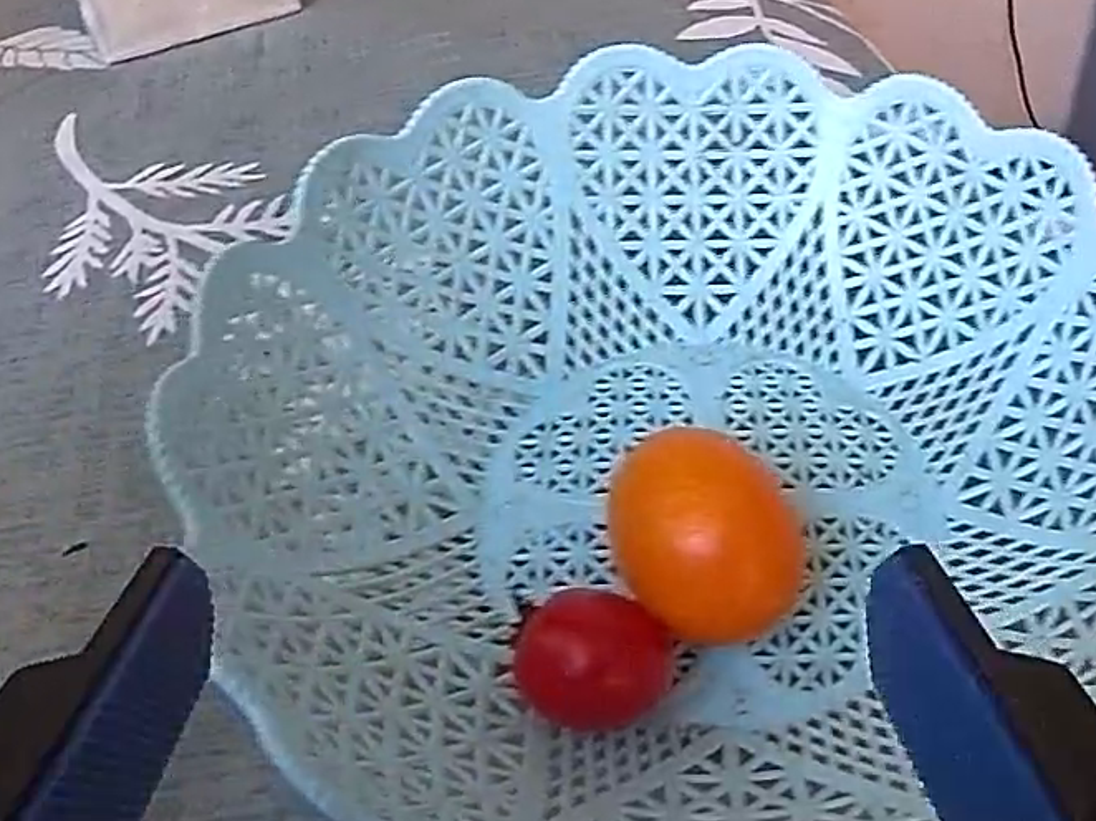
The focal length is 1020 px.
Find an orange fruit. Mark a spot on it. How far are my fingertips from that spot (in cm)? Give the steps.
Where the fingertips would meet: pixel (536, 580), depth ≈ 12.9 cm
Orange fruit: pixel (702, 523), depth ≈ 17.8 cm
Forward = object depth − fingertip depth = 17.8 − 12.9 = 4.9 cm
Right of the fingertips ≈ 3.0 cm
Down from the fingertips ≈ 0.4 cm
Total distance = √(forward² + right² + down²) = √(4.9² + 3.0² + 0.4²) = 5.8 cm
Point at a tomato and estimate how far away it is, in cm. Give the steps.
Position in the image: (591, 657)
Edges: (514, 653), (671, 667)
Size in the image = √((671 − 514)² + (667 − 653)²) = 158 px
Real size ≈ 2.8 cm
Depth = focal length × real size / size in the image = 1020 × 2.8 / 158 = 18.1 cm
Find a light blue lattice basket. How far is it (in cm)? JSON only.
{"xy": [894, 292], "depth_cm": 24.7}
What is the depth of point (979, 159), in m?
0.235
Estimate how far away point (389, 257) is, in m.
0.244
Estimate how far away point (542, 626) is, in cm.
17.5
